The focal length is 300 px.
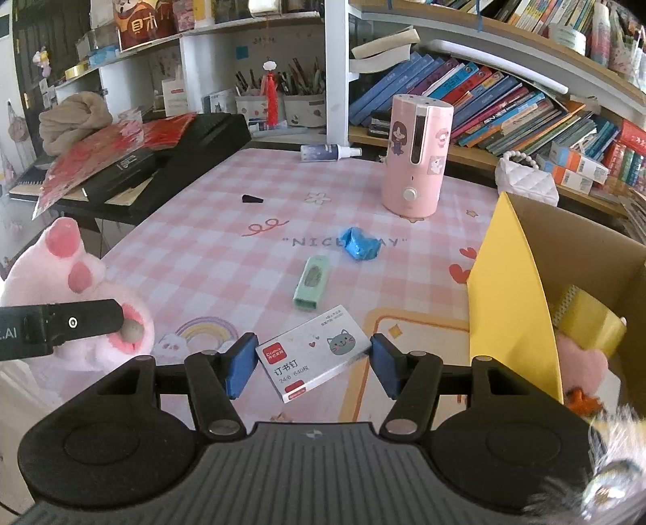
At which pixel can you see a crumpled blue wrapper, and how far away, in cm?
[359,243], 33.9 cm

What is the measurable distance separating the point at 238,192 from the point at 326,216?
0.541ft

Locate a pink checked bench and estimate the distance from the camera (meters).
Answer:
(194,259), 0.357 meters

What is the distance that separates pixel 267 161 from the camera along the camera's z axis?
579 mm

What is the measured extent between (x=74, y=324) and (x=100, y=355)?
1.21 inches

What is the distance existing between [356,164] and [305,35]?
498 millimetres

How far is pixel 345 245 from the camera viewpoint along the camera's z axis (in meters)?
0.362

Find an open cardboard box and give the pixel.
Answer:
(581, 242)

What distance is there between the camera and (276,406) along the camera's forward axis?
0.725ft

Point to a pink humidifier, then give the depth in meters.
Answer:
[416, 157], 0.354 meters

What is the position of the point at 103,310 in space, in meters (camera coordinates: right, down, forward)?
(-0.109, 0.023, 0.131)

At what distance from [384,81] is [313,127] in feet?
0.797

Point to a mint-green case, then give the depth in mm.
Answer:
[311,282], 297 mm

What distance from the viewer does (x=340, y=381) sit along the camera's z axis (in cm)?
23.8

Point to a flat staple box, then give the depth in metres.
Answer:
(313, 353), 0.136 metres

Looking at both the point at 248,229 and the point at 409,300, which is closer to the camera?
the point at 409,300

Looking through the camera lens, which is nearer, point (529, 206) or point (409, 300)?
point (529, 206)

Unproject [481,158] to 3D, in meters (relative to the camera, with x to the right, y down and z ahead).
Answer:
(0.357, -0.228, 0.529)

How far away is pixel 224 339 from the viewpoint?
26.9cm

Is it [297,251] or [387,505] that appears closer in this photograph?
[387,505]

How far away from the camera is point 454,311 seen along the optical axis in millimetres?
289

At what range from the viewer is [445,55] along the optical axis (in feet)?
1.525

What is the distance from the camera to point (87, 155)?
1.992ft
